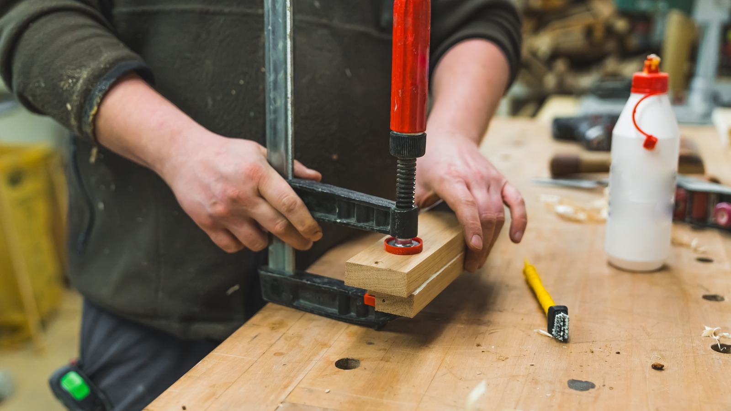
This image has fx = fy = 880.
front-most of the glue bottle at 643,176, the spot at 392,267 - The spot at 392,267
measured distance the spot at 159,18 to the glue bottle at 643,176 - 50.2 centimetres
the glue brush at 548,305 depth value - 78.4 centimetres
